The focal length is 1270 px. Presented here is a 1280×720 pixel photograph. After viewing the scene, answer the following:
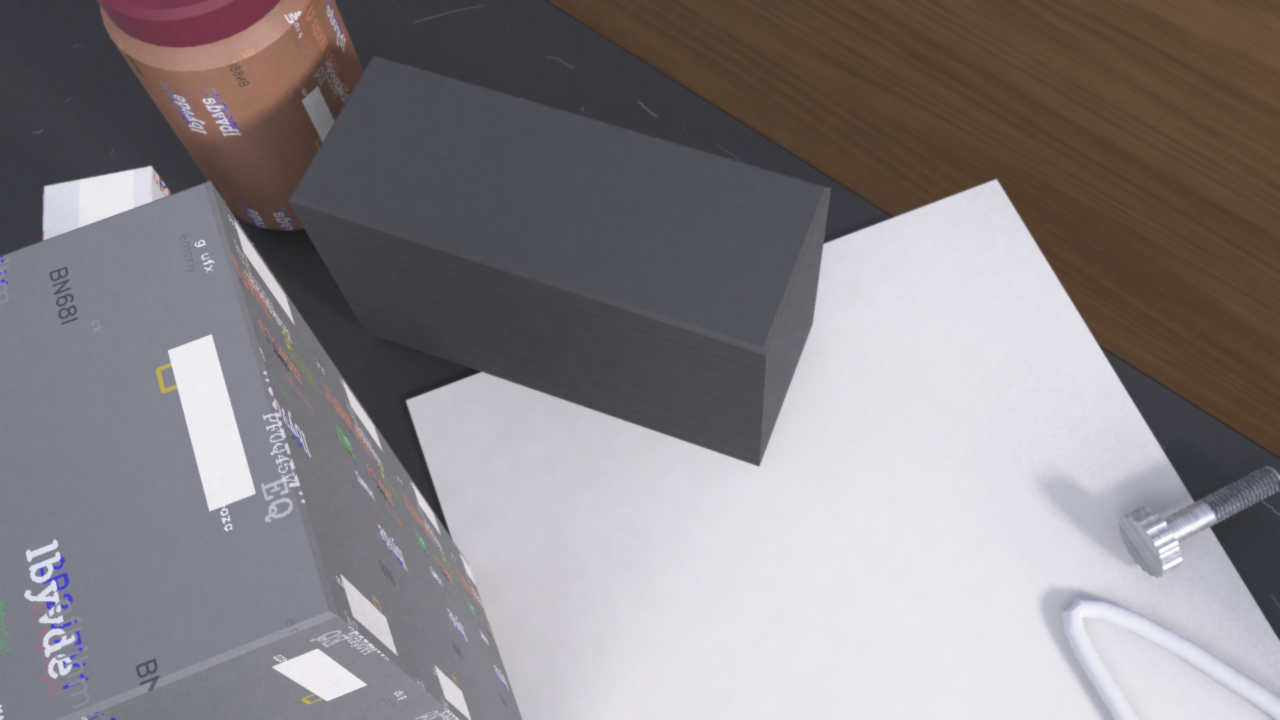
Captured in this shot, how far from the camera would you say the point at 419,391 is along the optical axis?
0.403 meters

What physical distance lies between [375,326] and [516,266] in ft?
0.308

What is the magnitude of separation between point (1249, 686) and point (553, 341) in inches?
8.27

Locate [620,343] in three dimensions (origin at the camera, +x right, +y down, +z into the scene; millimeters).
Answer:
(-5, -4, 338)

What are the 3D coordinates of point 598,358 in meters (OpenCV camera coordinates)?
(-0.012, 0.000, 0.353)

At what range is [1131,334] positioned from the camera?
1.002m

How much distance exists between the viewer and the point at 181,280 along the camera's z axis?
181 millimetres

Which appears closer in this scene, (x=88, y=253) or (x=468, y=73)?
(x=88, y=253)

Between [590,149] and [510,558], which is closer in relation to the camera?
[590,149]

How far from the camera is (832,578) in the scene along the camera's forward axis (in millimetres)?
367

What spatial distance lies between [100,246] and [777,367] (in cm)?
19.7

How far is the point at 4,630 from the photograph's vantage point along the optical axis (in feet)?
0.527

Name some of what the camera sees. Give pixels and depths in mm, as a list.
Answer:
- block (569, 254): 324 mm

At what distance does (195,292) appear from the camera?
0.180 metres

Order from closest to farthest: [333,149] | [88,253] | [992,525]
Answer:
1. [88,253]
2. [333,149]
3. [992,525]

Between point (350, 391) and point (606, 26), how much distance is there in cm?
98.9

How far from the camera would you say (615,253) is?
0.323 meters

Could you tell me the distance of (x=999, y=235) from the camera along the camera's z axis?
411 mm
